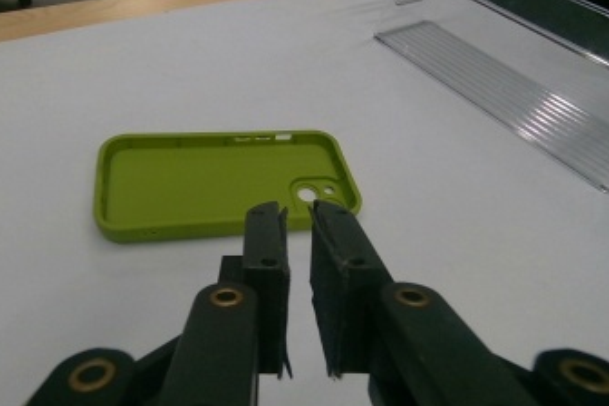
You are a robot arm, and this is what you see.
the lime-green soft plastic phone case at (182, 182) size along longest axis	15.7 cm
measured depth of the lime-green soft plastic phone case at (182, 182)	24.6 cm
